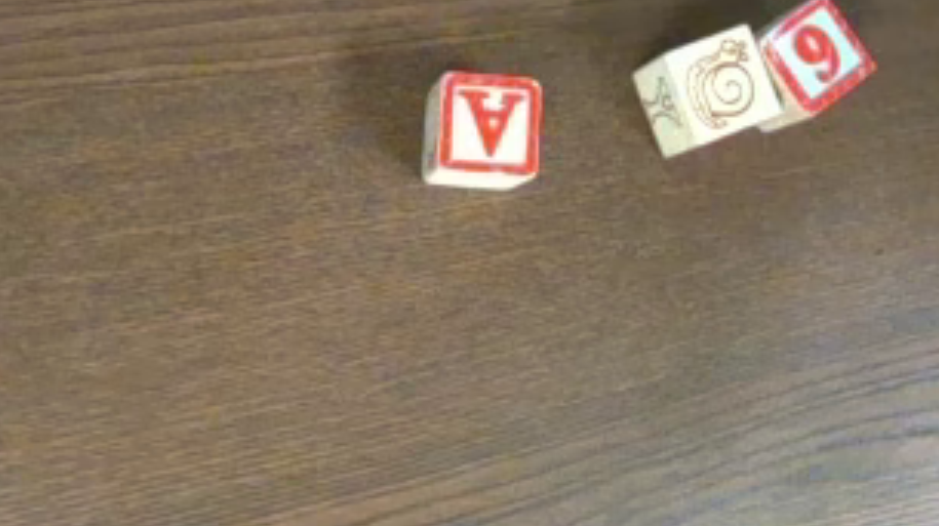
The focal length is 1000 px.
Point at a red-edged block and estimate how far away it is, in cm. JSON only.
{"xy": [481, 124], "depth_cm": 29.4}
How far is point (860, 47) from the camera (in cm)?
31.5
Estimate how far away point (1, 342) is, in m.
0.299
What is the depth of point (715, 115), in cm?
30.5
